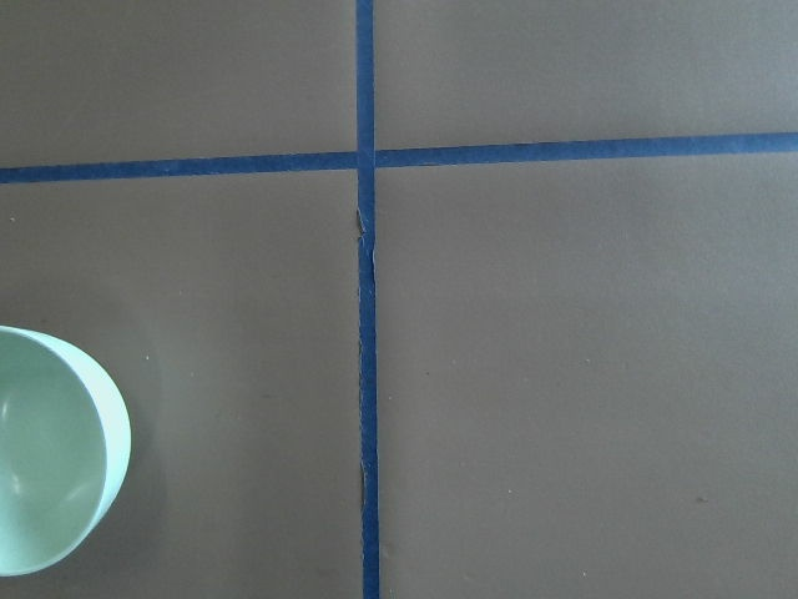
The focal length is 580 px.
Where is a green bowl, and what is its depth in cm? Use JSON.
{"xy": [65, 424], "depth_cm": 35.6}
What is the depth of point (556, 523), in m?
0.33
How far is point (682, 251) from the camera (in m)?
0.32
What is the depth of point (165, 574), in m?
0.36
